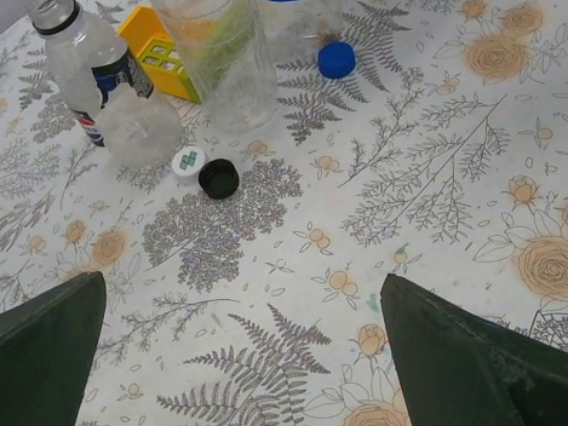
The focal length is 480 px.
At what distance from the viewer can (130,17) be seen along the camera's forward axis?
443 millimetres

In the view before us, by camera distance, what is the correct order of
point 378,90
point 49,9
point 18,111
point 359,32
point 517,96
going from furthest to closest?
point 18,111 → point 359,32 → point 378,90 → point 517,96 → point 49,9

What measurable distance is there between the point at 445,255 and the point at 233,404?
0.164 metres

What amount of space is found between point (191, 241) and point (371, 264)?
13.2 centimetres

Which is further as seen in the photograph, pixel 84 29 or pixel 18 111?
pixel 18 111

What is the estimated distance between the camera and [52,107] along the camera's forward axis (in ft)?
1.513

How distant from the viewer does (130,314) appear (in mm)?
337

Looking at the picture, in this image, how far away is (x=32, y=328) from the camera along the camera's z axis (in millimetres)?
97

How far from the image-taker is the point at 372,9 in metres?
0.427

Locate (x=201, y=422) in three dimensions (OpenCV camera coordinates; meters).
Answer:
(-0.052, 0.132, 0.291)

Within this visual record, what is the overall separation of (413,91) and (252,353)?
0.231 metres

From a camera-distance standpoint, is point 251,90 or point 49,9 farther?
point 251,90

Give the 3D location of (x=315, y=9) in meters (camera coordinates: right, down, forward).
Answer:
(0.023, -0.155, 0.367)

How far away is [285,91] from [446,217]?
0.170m

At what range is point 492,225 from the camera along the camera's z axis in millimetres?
313

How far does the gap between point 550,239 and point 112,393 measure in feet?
0.985

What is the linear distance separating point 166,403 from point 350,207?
18.2 centimetres

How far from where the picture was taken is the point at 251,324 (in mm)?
314

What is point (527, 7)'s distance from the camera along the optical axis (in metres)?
0.391

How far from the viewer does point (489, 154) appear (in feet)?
1.106

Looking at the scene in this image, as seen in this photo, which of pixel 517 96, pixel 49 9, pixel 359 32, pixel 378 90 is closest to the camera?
pixel 49 9

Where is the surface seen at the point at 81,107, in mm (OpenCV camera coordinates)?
(-139, -73, 319)
